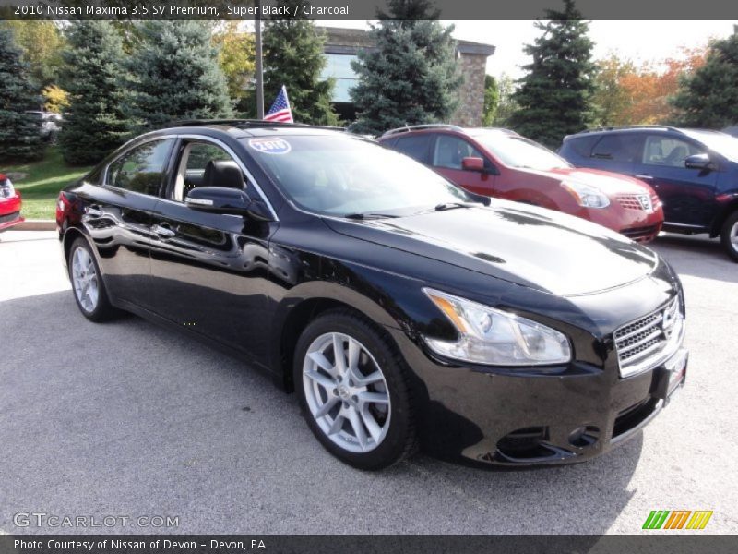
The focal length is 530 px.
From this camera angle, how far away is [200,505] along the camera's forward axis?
7.53ft

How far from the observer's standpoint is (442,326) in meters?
2.12

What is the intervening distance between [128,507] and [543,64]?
22938 millimetres

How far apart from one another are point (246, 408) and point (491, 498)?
1496 mm

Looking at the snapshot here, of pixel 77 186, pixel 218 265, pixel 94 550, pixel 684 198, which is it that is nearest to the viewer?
pixel 94 550

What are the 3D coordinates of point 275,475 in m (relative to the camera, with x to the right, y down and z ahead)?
(-0.44, 0.93, 2.49)

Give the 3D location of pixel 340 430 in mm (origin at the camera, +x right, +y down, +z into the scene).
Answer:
(-139, 756, 2625)

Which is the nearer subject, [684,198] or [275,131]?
[275,131]

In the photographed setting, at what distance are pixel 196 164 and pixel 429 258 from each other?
2.00 metres

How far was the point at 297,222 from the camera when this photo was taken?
276 cm

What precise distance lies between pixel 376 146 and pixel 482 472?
236cm

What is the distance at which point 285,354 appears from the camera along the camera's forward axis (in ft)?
9.30

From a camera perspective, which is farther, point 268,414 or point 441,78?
point 441,78

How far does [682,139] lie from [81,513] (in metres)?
8.55

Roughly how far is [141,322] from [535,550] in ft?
12.1

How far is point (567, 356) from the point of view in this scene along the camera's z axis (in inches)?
79.6

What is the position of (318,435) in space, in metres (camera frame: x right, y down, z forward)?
(-0.25, 0.79, 2.67)

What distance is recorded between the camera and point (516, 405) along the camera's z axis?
203 centimetres

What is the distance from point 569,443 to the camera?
208cm

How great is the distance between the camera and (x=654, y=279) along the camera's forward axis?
2.53 meters

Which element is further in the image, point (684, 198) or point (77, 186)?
point (684, 198)

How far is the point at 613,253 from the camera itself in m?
2.68

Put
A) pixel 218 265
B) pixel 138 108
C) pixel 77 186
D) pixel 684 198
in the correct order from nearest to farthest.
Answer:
pixel 218 265, pixel 77 186, pixel 684 198, pixel 138 108
